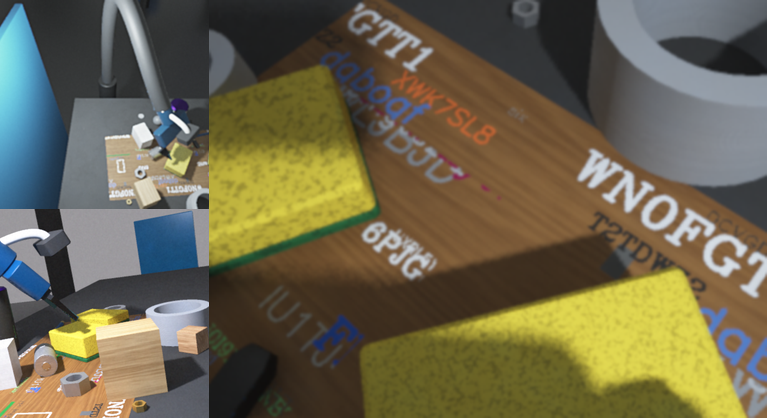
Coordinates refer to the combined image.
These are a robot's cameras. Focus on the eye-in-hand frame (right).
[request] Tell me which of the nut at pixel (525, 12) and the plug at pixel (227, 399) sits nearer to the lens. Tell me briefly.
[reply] Pretty sure it's the plug.
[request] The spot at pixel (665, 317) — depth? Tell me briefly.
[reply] About 0.125 metres.
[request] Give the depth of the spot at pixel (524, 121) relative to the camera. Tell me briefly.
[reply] It's 0.218 metres away.
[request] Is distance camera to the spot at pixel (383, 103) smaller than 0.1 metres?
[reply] no
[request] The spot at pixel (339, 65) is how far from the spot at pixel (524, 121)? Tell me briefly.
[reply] 0.101 metres or so.
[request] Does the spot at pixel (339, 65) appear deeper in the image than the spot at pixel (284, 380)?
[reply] yes
